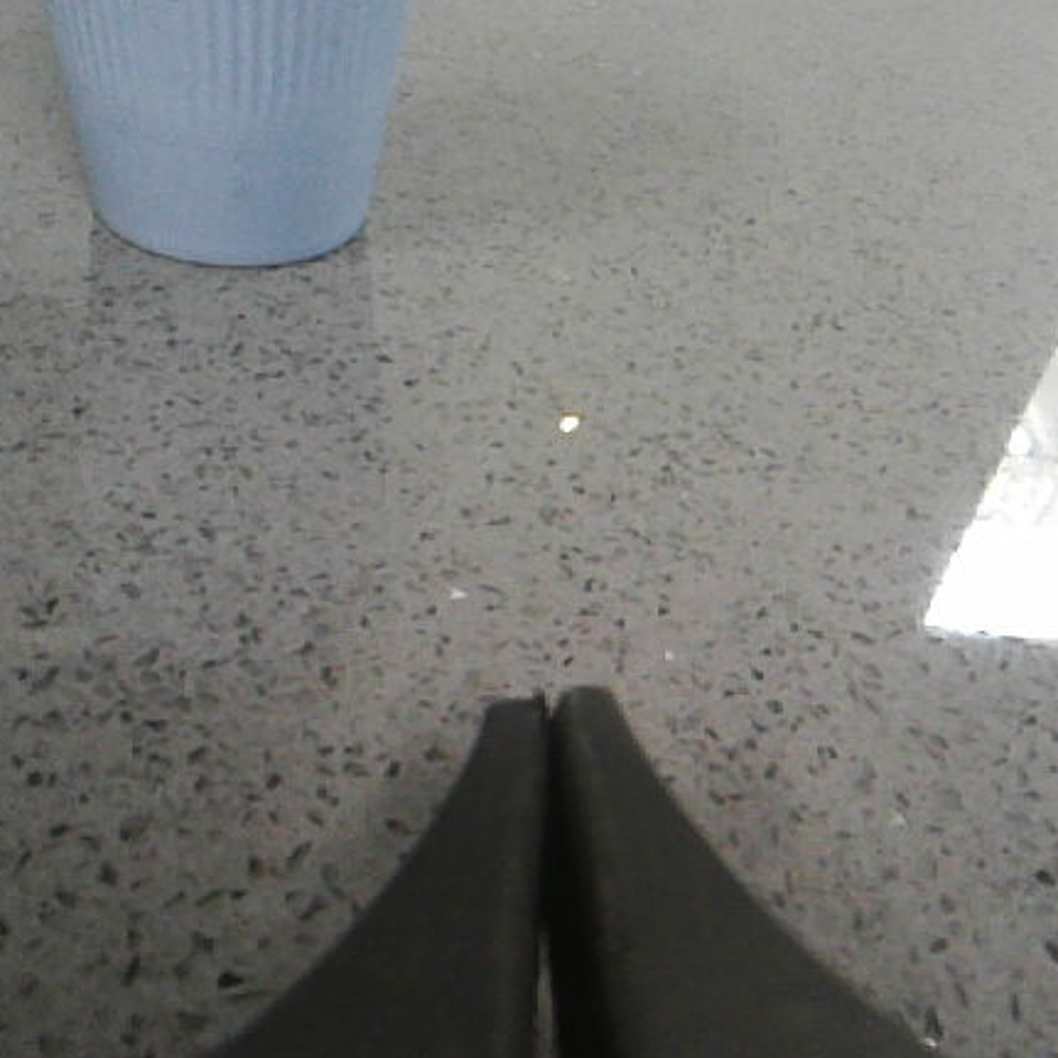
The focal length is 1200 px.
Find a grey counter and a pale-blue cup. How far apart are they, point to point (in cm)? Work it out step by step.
Grey counter: at (749, 511), depth ~ 20.0 cm
Pale-blue cup: at (227, 55), depth ~ 20.5 cm
Offset across the image ~ 11.7 cm
Depth offset = 20.5 - 20.0 = 0.5 cm
Distance = sqrt(offset across the image**2 + depth offset**2) = sqrt(11.7**2 + 0.5**2) = 11.7 cm
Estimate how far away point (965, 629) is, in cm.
18.5
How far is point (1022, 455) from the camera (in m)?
0.227
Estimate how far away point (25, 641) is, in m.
0.155
